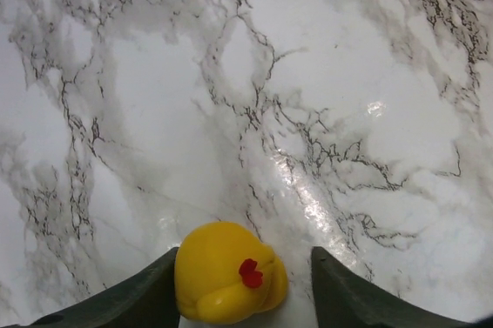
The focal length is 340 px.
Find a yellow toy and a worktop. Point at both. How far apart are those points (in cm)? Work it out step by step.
Yellow toy: at (229, 282), depth ≈ 10.8 cm
Worktop: at (373, 114), depth ≈ 17.1 cm
Difference in the image plane ≈ 9.7 cm
Depth difference = 17.1 - 10.8 = 6.3 cm
Distance = sqrt(difference in the image plane^2 + depth difference^2) = sqrt(9.7^2 + 6.3^2) = 11.6 cm
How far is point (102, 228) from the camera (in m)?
0.180
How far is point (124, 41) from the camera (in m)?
0.210
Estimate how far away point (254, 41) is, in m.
0.193
